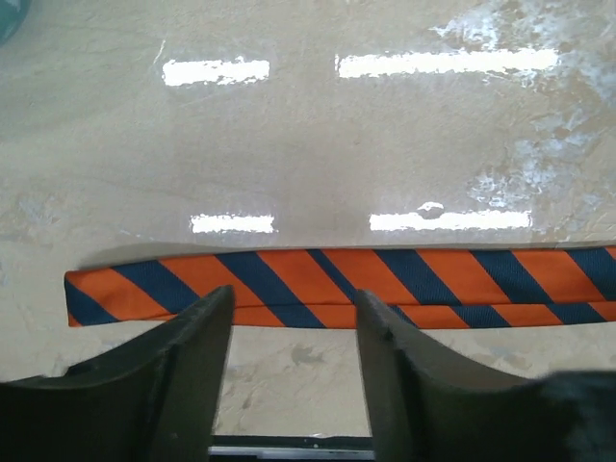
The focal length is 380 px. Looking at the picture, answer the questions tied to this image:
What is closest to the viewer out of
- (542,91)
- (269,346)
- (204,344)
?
(204,344)

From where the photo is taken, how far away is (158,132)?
0.22m

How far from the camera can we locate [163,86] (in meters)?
0.21

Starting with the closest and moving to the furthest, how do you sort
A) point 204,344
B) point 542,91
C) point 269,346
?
1. point 204,344
2. point 542,91
3. point 269,346

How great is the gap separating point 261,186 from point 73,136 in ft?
0.38

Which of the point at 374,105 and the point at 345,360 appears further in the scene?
the point at 345,360

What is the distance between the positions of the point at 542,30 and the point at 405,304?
0.544 ft

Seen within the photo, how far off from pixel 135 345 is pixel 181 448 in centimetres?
2.8

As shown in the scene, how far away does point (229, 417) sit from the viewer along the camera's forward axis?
0.28 meters

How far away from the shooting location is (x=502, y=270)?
0.22 meters

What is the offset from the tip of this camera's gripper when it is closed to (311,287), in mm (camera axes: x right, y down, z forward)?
(6, 8, 83)

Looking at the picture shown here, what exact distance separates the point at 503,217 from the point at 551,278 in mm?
46

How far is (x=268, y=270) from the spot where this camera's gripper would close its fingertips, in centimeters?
8.5

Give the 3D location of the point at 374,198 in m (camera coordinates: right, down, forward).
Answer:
(0.036, -0.021, 0.223)

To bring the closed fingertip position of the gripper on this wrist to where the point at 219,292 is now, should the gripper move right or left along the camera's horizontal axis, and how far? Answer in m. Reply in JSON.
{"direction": "left", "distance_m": 0.025}

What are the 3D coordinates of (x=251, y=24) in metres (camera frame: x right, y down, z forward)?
(-0.033, -0.112, 0.199)

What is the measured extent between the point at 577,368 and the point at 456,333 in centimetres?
8.7

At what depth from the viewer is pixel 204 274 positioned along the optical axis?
22.7cm

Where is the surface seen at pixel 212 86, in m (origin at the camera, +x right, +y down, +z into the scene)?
(-0.057, -0.083, 0.209)

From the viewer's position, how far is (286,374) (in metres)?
0.26

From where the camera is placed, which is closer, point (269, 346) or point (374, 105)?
point (374, 105)

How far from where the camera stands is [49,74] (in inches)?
8.32

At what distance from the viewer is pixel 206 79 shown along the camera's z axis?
20.8 cm

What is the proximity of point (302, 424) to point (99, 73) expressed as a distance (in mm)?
266

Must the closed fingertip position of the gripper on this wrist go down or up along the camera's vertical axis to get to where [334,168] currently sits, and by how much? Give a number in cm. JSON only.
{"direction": "up", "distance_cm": 6.2}

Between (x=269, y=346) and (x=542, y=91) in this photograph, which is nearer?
(x=542, y=91)

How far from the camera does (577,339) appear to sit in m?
0.24
